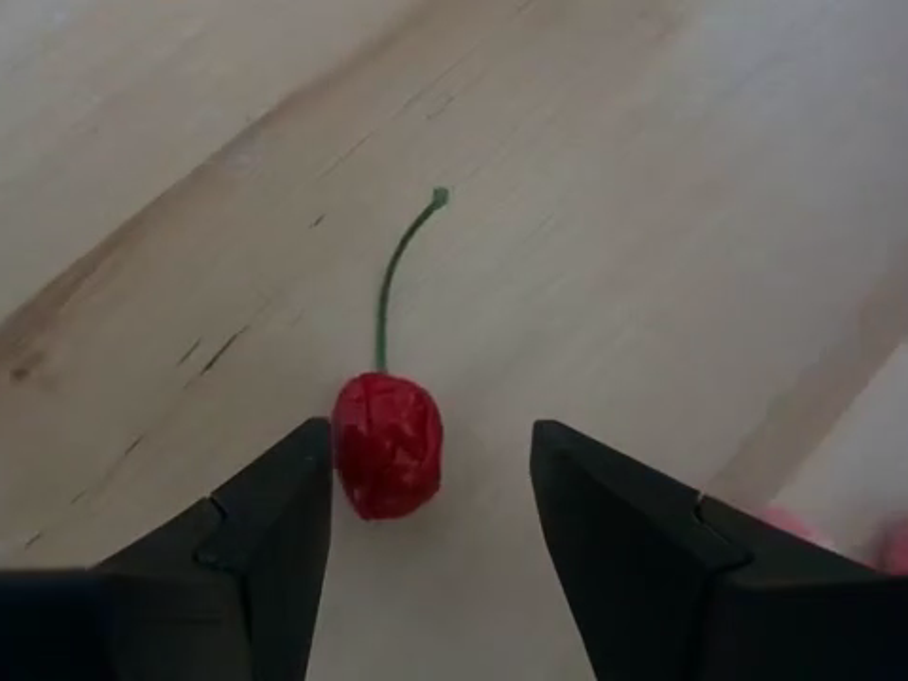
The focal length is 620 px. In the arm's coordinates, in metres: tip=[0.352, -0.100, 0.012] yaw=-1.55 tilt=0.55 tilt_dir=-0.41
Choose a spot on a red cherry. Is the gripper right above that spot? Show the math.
Red cherry: at (388, 445)
Spot straight below the gripper: (430, 453)
Error right in the picture ~ -0.008 m
Error up in the picture ~ 0.001 m
Picture right, in the arm's axes = (cos(yaw), sin(yaw)) = (cos(-1.55), sin(-1.55)) = (0.021, -1.000)
Picture up, in the arm's axes = (-sin(yaw), cos(yaw)) = (1.000, 0.021)
Move = error right * picture right + error up * picture up = -0.008 * (0.021, -1.000) + 0.001 * (1.000, 0.021) = (0.001, 0.008) m
Target = tip + move = (0.352, -0.100) + (0.001, 0.008) = (0.353, -0.092) m
Length of the move = sqrt(0.001**2 + 0.008**2) = 0.008 m
Lined up (within 0.02 m)? 0.008 < 0.02, so yes
